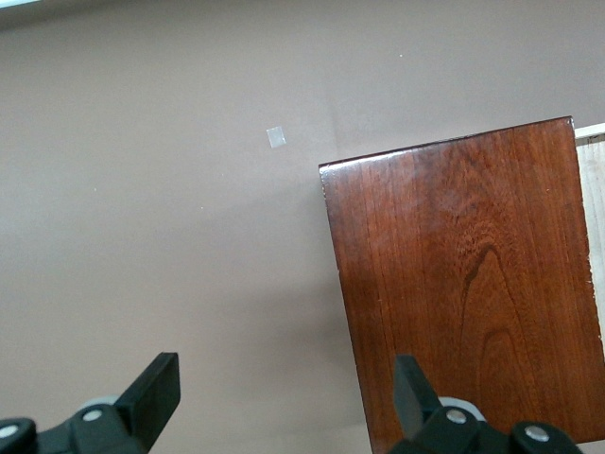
> so is the box at pixel (462,283) left of the tool tip or what
Write 1 for yes and 0 for no.
0
> If the hand keeps moving straight where it points, how far until the fingertips are level with the box at pixel (462,283)? I need it in metres. Round it. Digits only.
0.21
